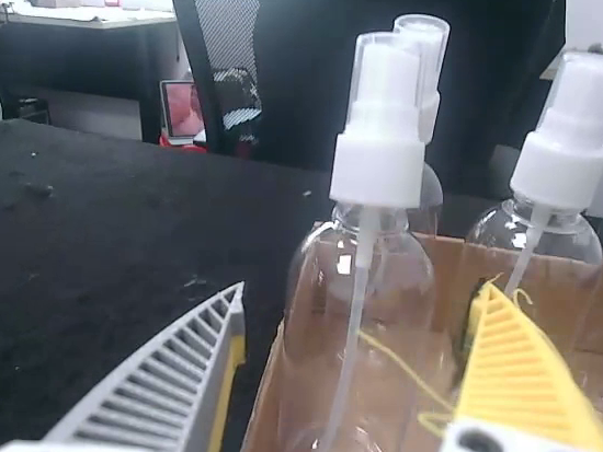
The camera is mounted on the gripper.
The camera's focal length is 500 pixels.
Which is the closer of the two, the spot at pixel [76, 152] or the spot at pixel [100, 276]? Answer in JSON. -> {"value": "spot at pixel [100, 276]"}
Compare the depth of the spot at pixel [436, 208] and the spot at pixel [33, 132]. Which is farther? Answer in JSON. -> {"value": "spot at pixel [33, 132]"}
Tell me the distance from the viewpoint to the spot at pixel [518, 48]. (Unit: mm) No need to be exact. Answer in JSON. -> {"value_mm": 563}
I'd like to know which is nearer the camera: the spot at pixel [346, 15] or the spot at pixel [497, 236]. Answer in JSON. -> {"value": "spot at pixel [497, 236]"}
